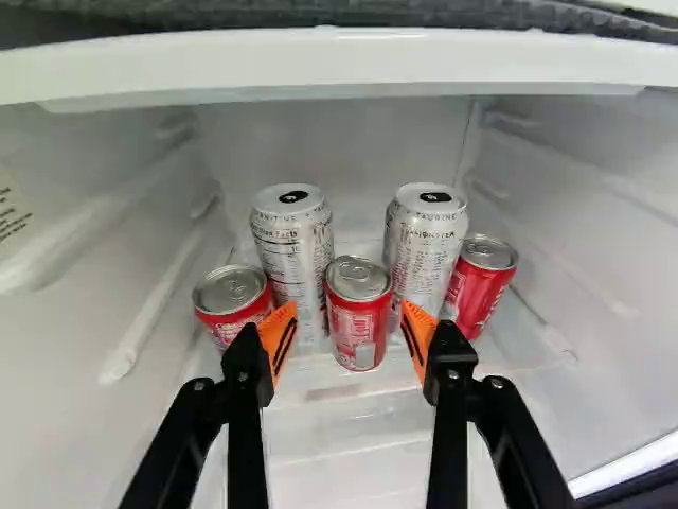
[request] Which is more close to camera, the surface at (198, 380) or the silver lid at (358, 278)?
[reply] The surface at (198, 380) is closest.
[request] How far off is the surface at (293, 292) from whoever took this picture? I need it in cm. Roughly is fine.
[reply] Estimated at 21cm.
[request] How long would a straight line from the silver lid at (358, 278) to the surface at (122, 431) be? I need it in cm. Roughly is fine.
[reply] They're about 19cm apart.
